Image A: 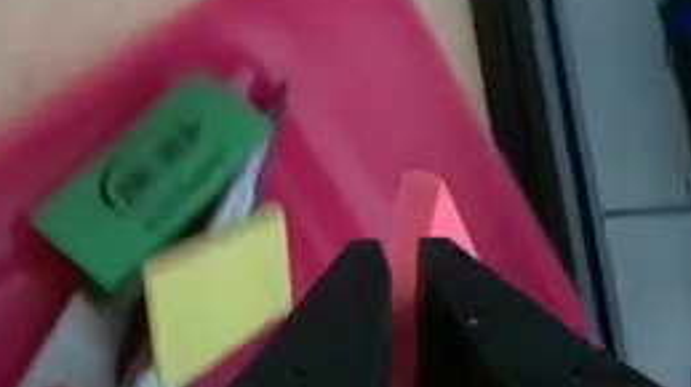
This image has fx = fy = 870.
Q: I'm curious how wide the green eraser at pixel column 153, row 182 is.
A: Looks like 2.1 cm.
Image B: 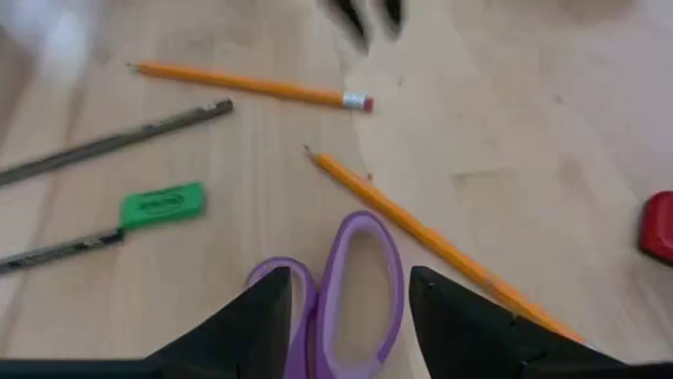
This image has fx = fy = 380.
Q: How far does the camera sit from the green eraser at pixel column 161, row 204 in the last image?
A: About 21.6 cm from the camera.
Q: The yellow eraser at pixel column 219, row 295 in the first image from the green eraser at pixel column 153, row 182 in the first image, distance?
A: I get 2.3 cm.
